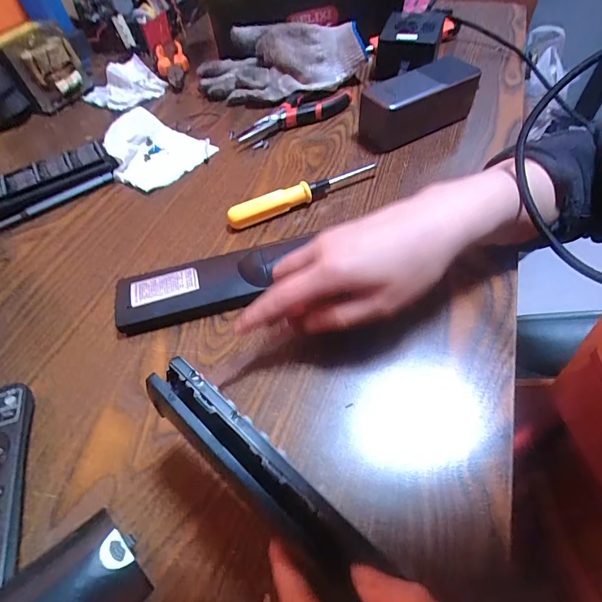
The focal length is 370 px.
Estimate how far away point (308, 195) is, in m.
0.352
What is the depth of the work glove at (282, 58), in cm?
52.9
